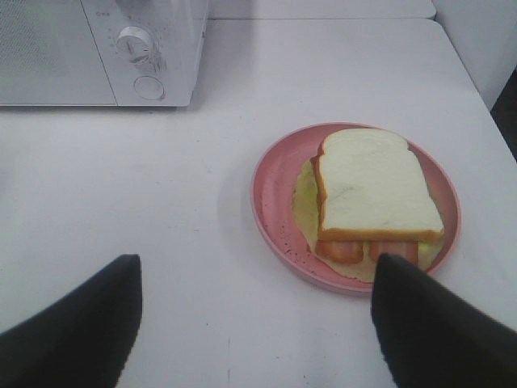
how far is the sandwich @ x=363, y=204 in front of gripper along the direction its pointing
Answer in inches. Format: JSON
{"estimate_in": 9}

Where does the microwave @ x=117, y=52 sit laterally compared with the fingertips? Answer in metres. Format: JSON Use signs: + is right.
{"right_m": -0.15}

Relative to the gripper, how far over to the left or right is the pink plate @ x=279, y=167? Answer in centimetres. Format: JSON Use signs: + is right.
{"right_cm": 3}

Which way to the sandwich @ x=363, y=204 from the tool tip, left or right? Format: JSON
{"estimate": "right"}

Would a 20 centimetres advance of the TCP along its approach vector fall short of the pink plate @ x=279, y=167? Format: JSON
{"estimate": true}

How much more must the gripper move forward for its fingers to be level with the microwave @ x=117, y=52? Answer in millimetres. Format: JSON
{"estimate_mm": 384}

